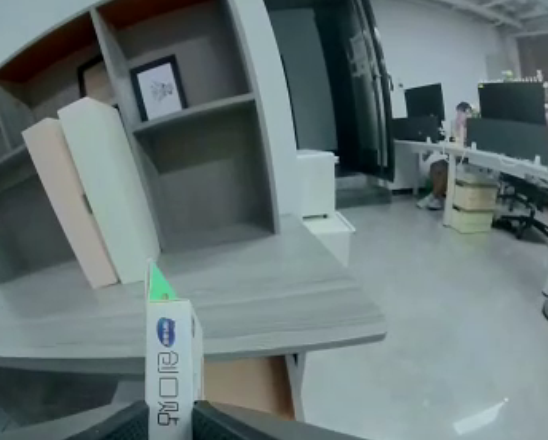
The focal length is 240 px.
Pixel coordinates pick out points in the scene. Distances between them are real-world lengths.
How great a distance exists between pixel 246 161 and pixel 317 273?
1.130 ft

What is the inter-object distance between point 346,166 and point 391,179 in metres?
0.69

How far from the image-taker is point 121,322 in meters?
0.27

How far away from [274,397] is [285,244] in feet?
0.90

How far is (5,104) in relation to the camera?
0.35 metres

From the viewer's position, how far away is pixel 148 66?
19.52 inches

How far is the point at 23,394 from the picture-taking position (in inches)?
13.68

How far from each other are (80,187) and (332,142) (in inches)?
137.99

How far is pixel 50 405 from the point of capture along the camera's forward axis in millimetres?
407

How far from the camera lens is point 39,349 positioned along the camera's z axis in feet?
0.65

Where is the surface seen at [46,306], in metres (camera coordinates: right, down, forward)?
(-0.428, 0.150, 0.303)

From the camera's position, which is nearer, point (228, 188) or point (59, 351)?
point (59, 351)

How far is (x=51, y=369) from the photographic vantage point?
0.19 m

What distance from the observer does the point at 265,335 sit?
0.25 metres

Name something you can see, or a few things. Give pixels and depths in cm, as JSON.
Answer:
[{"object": "small green-and-white box", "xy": [171, 357], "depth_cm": 8.7}]

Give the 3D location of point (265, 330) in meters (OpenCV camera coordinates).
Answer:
(-0.004, 0.123, 0.260)

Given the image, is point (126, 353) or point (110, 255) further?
point (110, 255)

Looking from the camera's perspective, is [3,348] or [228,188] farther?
[228,188]
